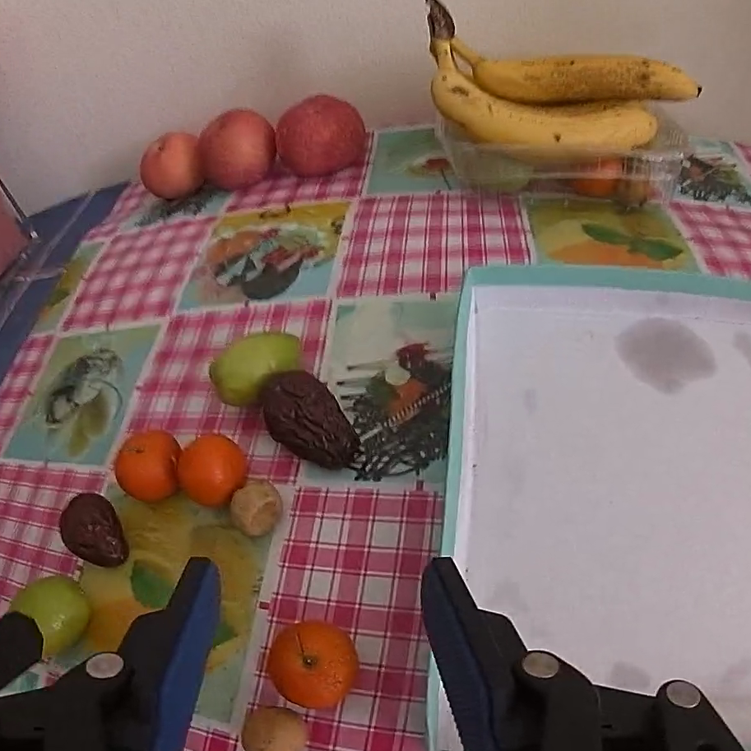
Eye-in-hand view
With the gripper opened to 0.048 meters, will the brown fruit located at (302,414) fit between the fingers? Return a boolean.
true
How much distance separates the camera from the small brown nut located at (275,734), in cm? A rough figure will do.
That's 17 centimeters.
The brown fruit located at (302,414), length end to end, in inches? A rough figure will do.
2 inches.
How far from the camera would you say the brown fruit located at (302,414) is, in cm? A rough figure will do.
Depth: 24 centimeters.
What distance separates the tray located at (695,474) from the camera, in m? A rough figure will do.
Estimated at 0.19 meters.
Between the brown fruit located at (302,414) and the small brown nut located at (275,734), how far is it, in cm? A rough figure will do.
I get 14 centimeters.
